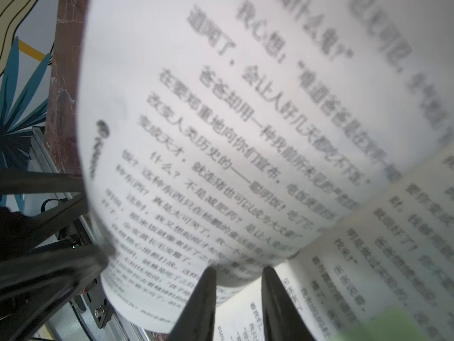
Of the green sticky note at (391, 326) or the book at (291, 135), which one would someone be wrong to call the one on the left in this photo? The green sticky note
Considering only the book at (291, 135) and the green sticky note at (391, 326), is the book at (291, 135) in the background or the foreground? The foreground
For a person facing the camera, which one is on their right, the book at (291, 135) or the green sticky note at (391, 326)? The book
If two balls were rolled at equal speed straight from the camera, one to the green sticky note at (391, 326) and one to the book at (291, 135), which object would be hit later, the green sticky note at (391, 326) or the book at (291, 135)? The green sticky note
